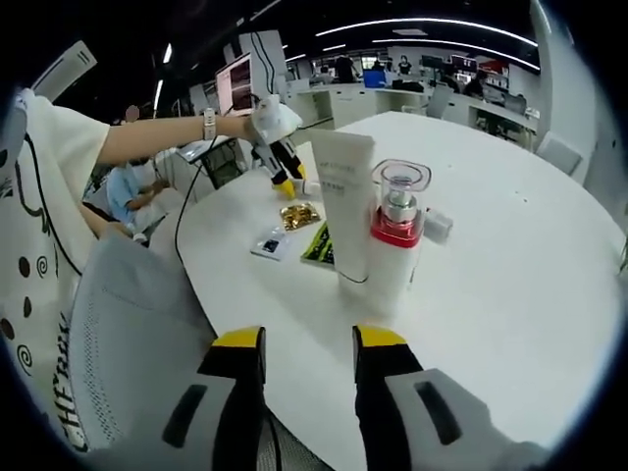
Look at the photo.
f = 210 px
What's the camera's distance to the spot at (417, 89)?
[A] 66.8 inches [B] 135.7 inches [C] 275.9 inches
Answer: A
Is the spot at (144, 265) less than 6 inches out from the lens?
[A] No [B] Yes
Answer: A
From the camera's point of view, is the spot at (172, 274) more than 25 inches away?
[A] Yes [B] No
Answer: B
